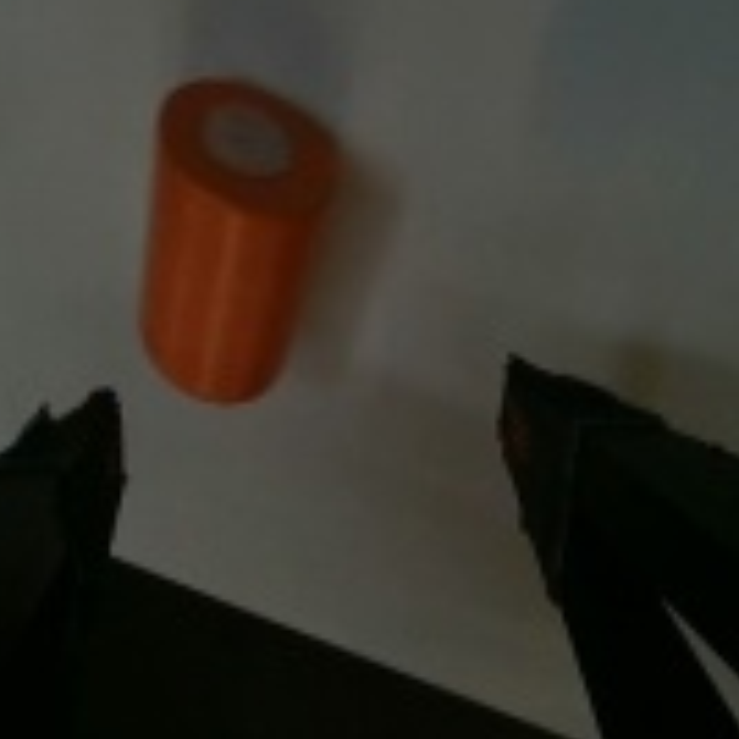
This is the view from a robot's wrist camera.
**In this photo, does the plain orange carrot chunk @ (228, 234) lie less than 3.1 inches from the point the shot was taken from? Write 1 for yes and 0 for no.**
0

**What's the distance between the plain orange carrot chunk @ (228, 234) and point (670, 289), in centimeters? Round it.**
Straight line: 9 centimeters.

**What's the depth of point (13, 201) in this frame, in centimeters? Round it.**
Around 22 centimeters.

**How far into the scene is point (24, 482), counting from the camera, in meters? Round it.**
Around 0.11 meters.

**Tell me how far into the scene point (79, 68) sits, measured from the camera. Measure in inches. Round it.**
I'd say 8 inches.

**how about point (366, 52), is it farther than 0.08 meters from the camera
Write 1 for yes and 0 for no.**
1

